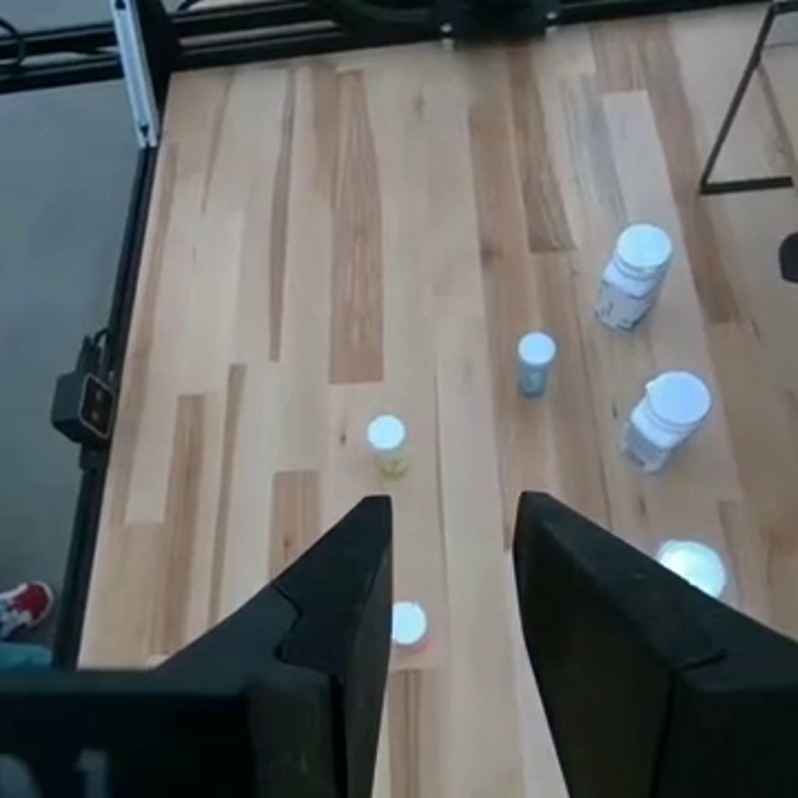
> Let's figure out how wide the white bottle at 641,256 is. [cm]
4.1 cm.
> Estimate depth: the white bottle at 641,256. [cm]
52.4 cm.
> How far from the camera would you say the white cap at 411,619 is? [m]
0.456 m.
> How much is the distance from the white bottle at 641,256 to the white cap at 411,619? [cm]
30.6 cm.
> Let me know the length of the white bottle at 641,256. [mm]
88 mm.
